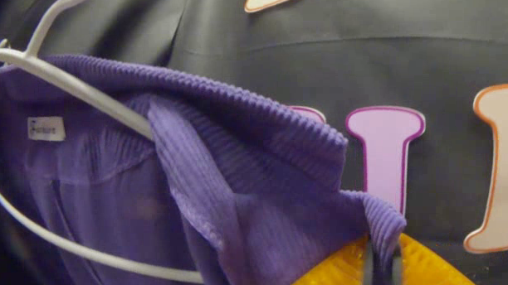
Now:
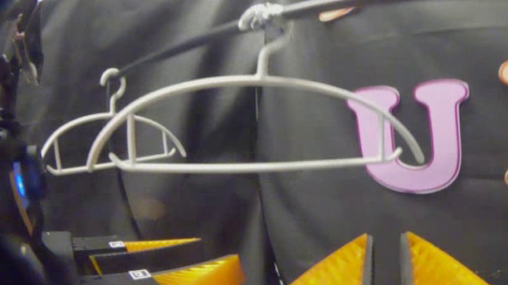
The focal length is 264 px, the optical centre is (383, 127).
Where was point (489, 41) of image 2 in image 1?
[464, 60]
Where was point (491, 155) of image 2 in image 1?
[446, 214]
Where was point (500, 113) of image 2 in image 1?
[467, 160]
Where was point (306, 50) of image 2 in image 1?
[220, 47]
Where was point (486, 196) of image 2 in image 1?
hidden
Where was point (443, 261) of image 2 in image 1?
on the gripper
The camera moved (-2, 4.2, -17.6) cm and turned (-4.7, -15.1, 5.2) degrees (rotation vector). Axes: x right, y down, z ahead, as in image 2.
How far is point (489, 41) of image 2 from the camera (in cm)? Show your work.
Same point in image 1: (464, 60)
Lens distortion: too large to triangulate
Depth ~ 51.4 cm
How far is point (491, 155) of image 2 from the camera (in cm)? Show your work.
Same point in image 1: (446, 214)
Lens distortion: too large to triangulate
Depth ~ 53.5 cm
